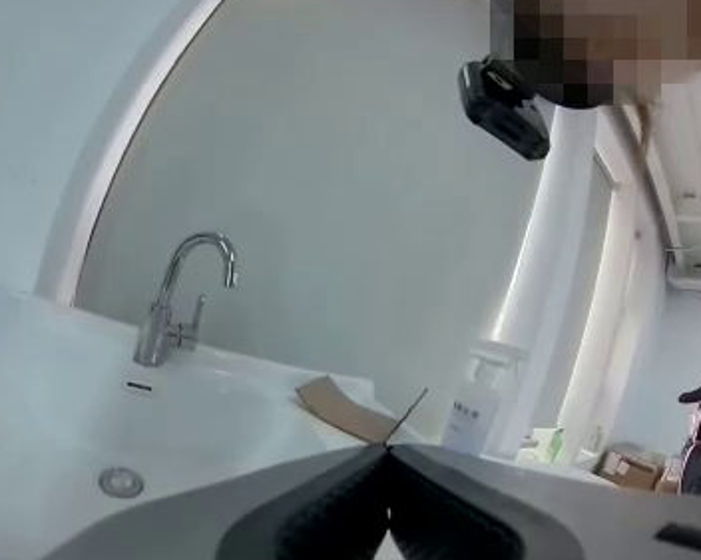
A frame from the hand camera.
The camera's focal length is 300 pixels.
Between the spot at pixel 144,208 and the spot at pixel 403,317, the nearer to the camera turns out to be the spot at pixel 144,208.
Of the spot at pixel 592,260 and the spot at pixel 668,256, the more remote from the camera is the spot at pixel 668,256.
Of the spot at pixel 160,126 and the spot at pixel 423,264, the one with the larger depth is the spot at pixel 423,264.
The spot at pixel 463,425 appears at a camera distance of 0.353m.
